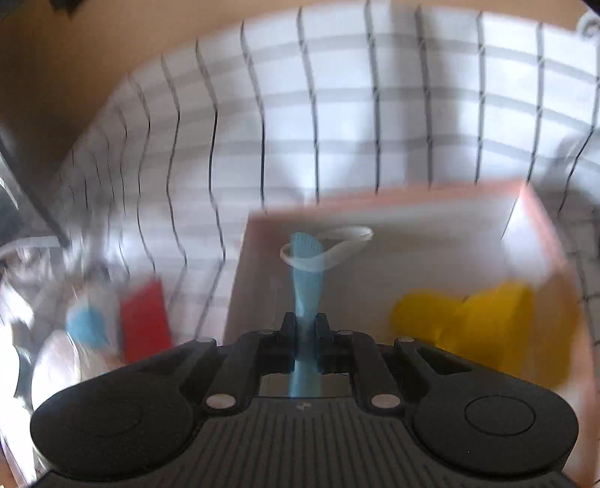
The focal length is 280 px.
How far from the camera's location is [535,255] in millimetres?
144

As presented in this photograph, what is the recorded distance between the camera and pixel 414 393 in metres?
0.062

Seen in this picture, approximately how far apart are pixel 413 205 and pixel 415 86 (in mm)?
80

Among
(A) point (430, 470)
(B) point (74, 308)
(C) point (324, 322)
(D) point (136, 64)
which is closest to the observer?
(A) point (430, 470)

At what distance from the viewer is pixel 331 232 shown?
17.5 centimetres

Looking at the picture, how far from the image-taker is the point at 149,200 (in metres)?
0.237

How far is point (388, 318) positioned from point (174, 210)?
7.85 inches

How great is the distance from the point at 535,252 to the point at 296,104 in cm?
20.2

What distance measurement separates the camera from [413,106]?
152 mm

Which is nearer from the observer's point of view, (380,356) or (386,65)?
(380,356)

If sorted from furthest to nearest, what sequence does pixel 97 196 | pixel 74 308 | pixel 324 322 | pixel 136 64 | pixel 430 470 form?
pixel 97 196 → pixel 74 308 → pixel 136 64 → pixel 324 322 → pixel 430 470

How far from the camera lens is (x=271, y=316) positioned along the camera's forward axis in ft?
0.570

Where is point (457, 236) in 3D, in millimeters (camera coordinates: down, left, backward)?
(-10, -104, -163)

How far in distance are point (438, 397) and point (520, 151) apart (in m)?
0.199

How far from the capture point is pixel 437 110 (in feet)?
0.513

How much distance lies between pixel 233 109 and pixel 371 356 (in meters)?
0.204

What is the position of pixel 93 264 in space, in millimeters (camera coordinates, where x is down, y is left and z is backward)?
(18, 274, -292)

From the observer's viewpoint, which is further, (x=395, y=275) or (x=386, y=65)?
(x=395, y=275)

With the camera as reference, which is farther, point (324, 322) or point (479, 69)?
point (479, 69)

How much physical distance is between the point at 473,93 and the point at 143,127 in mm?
304

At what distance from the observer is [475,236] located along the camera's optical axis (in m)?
0.162

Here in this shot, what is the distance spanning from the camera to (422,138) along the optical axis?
165 mm

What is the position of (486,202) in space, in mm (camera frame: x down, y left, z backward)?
(-30, -113, -140)
